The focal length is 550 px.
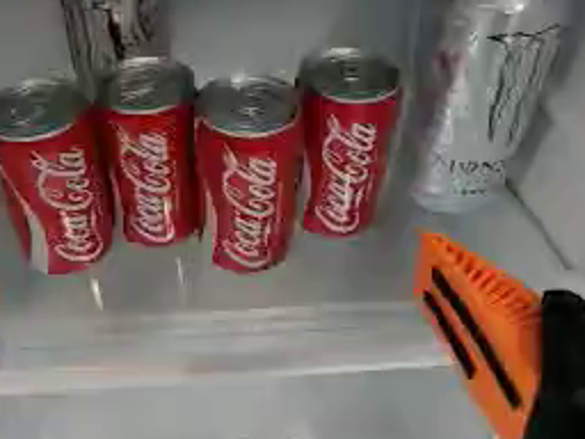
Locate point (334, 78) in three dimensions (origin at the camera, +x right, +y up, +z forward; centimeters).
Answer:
(2.2, 7.5, 28.9)

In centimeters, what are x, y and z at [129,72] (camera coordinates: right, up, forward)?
(-8.8, 7.9, 27.9)

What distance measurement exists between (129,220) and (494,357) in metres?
0.214

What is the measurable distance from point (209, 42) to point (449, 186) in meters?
0.222

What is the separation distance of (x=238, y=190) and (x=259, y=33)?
0.218 m

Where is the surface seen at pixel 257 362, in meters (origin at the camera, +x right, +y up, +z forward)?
(-0.019, -0.071, 0.290)

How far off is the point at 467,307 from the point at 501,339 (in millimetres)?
17

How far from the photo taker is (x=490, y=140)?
0.320 meters

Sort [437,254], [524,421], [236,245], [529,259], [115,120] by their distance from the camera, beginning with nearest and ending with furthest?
[524,421] → [437,254] → [115,120] → [236,245] → [529,259]

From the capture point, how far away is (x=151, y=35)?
318mm

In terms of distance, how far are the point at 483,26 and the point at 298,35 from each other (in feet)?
0.663

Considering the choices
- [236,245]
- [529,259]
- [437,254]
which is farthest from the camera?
[529,259]

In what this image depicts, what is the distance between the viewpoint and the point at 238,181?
0.268m

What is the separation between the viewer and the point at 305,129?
29.9 cm

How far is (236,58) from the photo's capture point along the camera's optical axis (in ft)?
1.474

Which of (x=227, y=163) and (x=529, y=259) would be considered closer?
(x=227, y=163)

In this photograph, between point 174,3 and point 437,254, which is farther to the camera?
point 174,3

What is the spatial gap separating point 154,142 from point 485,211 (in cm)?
23.3

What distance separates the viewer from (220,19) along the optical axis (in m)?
0.424

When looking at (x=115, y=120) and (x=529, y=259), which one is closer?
(x=115, y=120)

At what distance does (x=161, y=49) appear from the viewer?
331mm

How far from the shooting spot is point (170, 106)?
26.3 centimetres

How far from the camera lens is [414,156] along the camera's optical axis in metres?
0.358
